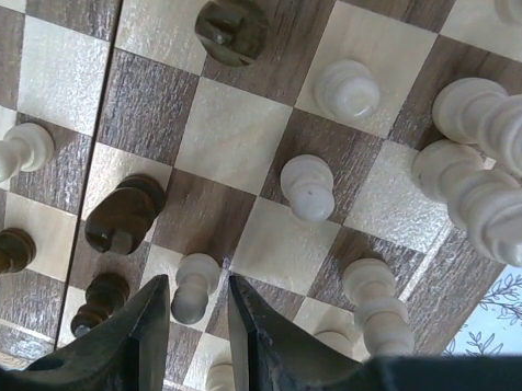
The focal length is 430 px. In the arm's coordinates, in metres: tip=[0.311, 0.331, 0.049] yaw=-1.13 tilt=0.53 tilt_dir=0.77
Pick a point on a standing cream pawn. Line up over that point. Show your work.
Standing cream pawn: at (193, 294)
Where the gripper would land: (195, 288)
Gap right in the picture ≈ 0.002 m
Gap up in the picture ≈ 0.004 m
Picture right, in the arm's axes = (cos(yaw), sin(yaw)) = (cos(-1.13), sin(-1.13)) = (0.427, -0.904)
Picture up, in the arm's axes = (-sin(yaw), cos(yaw)) = (0.904, 0.427)
Move = gap right × picture right + gap up × picture up = 0.002 × (0.427, -0.904) + 0.004 × (0.904, 0.427) = (0.004, 0.000) m
Target = tip + move = (0.311, 0.331) + (0.004, 0.000) = (0.315, 0.331) m
Distance to move = √(0.004² + 0.000²) = 0.004 m
Lined up already (within 0.02 m)? 0.004 < 0.02, so yes
